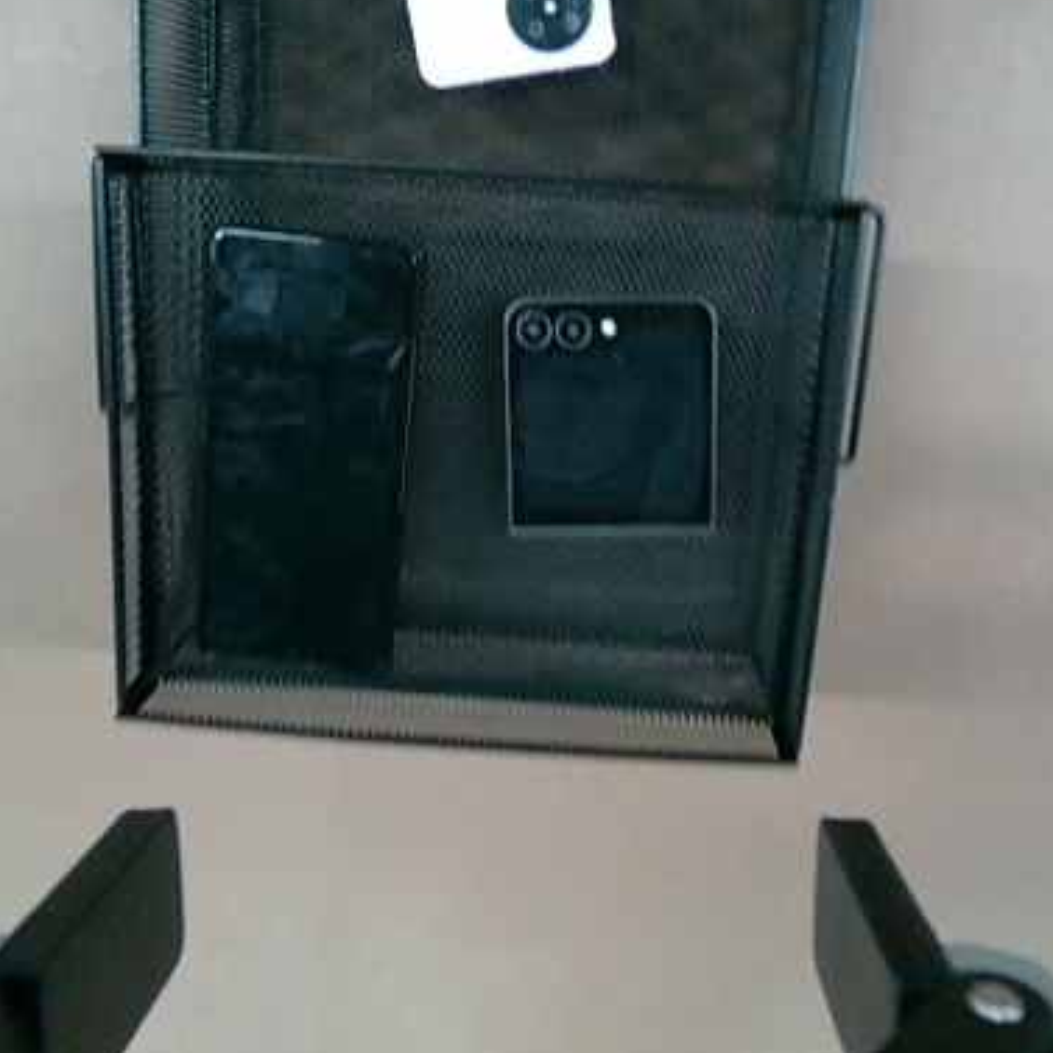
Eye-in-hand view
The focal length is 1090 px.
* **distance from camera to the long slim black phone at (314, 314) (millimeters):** 366
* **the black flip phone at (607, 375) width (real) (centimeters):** 7
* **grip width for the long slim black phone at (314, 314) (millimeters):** 69
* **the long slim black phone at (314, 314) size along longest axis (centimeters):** 15
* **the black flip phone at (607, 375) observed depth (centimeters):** 37
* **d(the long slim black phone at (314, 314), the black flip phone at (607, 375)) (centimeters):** 10
